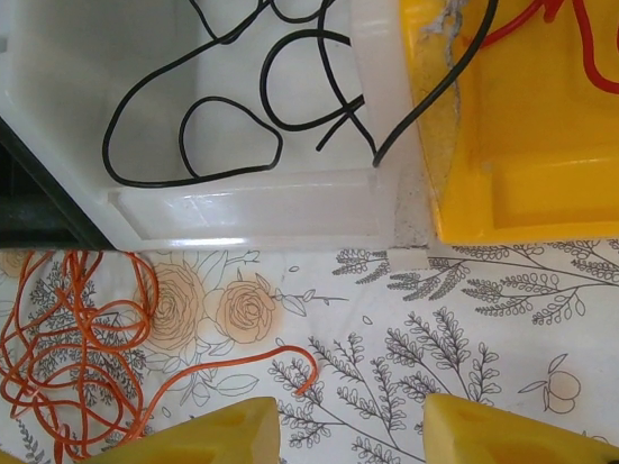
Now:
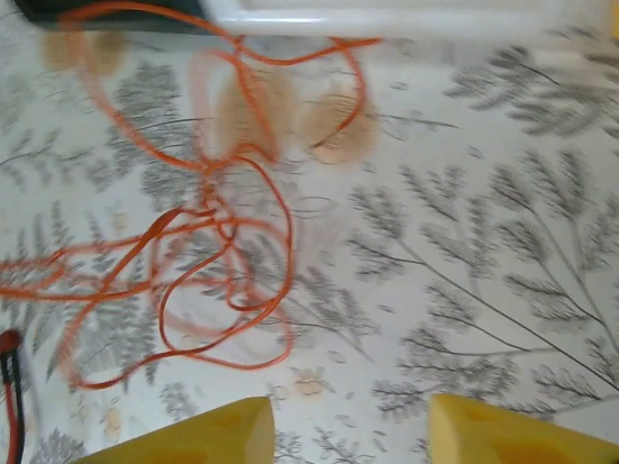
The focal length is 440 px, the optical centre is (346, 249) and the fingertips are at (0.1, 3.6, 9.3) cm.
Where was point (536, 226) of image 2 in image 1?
[429, 378]
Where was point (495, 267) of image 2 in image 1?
[405, 418]
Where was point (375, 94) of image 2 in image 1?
[274, 279]
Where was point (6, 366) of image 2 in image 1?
out of view
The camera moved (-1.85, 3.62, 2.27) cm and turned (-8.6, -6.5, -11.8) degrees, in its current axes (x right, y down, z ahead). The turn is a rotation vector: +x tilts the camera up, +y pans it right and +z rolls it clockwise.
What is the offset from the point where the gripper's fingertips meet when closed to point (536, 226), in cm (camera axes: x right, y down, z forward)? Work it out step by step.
In image 1: (429, 378)
Lens distortion: small
Corrected for the turn = (429, 378) rotated by (8.6, 6.5, 11.8) degrees = (456, 330)
Disparity in y = 330 − 226 = 104 px
Pixels from centre = 330 − 249 = 81 px
Depth = (focal length × move down − pixels from centre × move ahead) / disparity = (440 × 3.62 − 81 × 2.27) / 104 = (1592.8 − 183.87) / 104 = 1408.93 / 104 = 13.5 cm
Right of the camera = (x − centre x) × depth / focal length = (536 − 346) × 13.5 / 440 = 5.8 cm
Down from the camera = (y − centre y) × depth / focal length = (226 − 249) × 13.5 / 440 = -0.7 cm
Offset = (right, down, depth) − fingertips = (5.8, -0.7, 13.5) − (0.1, 3.6, 9.3) = (5.7, -4.3, 4.2) cm
Between the fingers? no
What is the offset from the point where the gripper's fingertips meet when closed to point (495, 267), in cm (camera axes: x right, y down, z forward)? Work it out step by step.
In image 1: (405, 418)
Lens distortion: small
Corrected for the turn = (405, 418) rotated by (8.6, 6.5, 11.8) degrees = (424, 361)
Disparity in y = 361 − 267 = 94 px
Pixels from centre = 361 − 249 = 112 px
Depth = (focal length × move down − pixels from centre × move ahead) / disparity = (440 × 3.62 − 112 × 2.27) / 94 = (1592.8 − 254.24) / 94 = 1338.56 / 94 = 14.2 cm
Right of the camera = (x − centre x) × depth / focal length = (495 − 346) × 14.2 / 440 = 4.8 cm
Down from the camera = (y − centre y) × depth / focal length = (267 − 249) × 14.2 / 440 = 0.6 cm
Offset = (right, down, depth) − fingertips = (4.8, 0.6, 14.2) − (0.1, 3.6, 9.3) = (4.7, -3.0, 4.9) cm
Between the fingers? no
